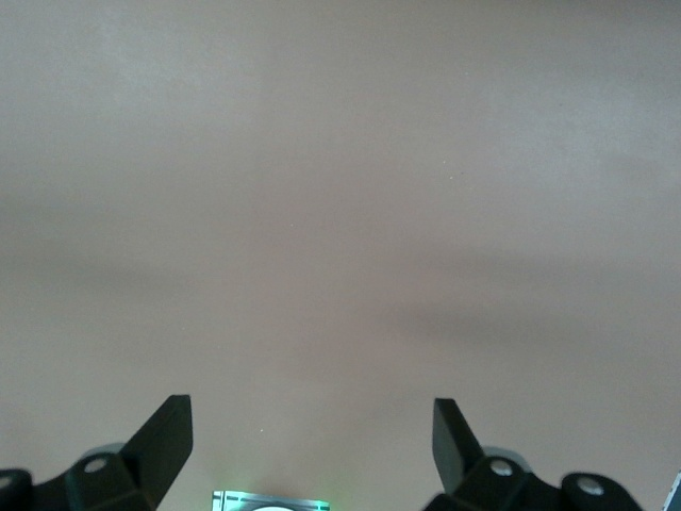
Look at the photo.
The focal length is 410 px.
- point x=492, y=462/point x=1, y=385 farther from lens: Point x=1, y=385.
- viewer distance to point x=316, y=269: 58 centimetres.
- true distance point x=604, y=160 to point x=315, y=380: 51 centimetres.
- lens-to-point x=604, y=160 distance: 54 centimetres.
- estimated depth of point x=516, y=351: 61 centimetres.
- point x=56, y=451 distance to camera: 65 centimetres.
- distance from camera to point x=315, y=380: 62 centimetres.
